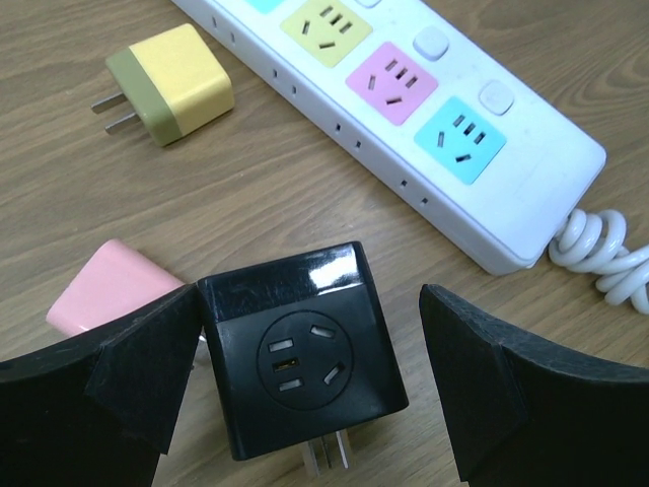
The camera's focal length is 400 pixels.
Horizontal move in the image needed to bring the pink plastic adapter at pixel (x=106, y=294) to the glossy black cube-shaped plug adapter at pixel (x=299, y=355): right.
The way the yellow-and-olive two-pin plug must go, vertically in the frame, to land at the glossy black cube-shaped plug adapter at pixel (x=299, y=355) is down.
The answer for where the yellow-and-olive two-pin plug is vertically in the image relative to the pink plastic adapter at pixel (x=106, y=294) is up.
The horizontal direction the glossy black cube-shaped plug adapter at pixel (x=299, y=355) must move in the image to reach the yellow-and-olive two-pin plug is left.
